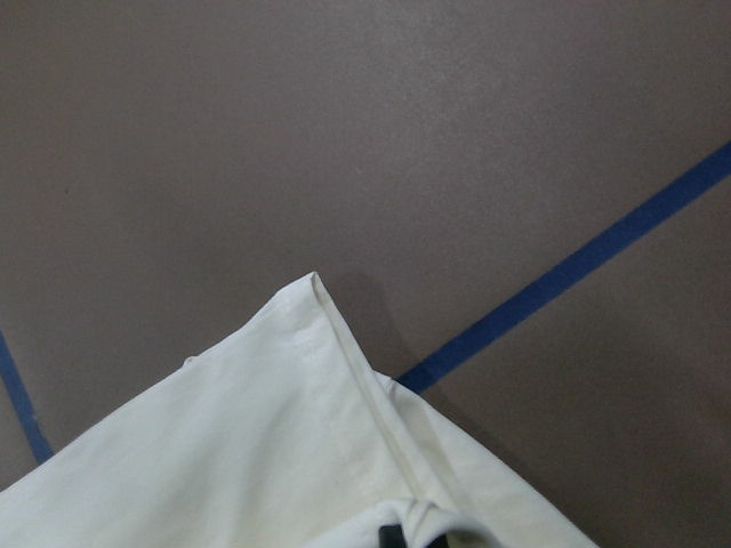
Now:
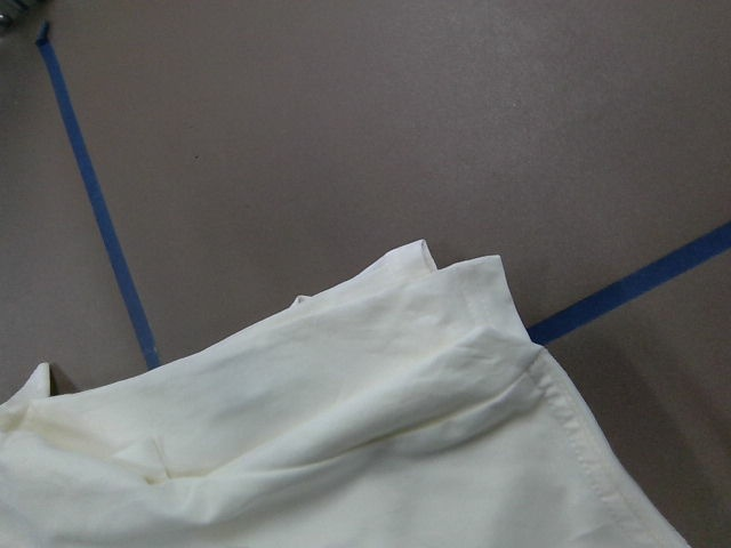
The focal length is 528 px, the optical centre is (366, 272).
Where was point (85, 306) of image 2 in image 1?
out of view
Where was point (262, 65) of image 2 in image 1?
[133, 83]
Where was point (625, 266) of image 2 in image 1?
[539, 263]
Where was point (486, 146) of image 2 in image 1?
[378, 147]
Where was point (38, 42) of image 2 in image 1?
out of view
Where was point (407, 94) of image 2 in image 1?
[290, 98]
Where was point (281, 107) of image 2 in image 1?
[158, 127]
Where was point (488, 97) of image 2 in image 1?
[376, 93]
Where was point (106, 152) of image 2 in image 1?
out of view
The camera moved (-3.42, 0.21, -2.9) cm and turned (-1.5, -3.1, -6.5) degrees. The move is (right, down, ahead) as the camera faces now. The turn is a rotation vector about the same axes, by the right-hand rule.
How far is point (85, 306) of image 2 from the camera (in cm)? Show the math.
Same point in image 1: out of view, so can't triangulate
Depth ≈ 32.3 cm
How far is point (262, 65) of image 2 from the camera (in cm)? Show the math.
Same point in image 1: (133, 83)
Lens distortion: small
Without the rotation = (133, 83) rotated by (1.5, 3.1, 6.5) degrees = (187, 48)
Parallax in x = 187 - 262 = -75 px
Pixels from centre = 187 - 366 = -179 px
Depth = (focal length × move right - pixels from centre × move ahead) / parallax = (528 × (-3.42) - (-179) × (-2.9)) / (-75) = (-1805.76 - 519.1) / (-75) = -2324.86 / (-75) = 31.0 cm
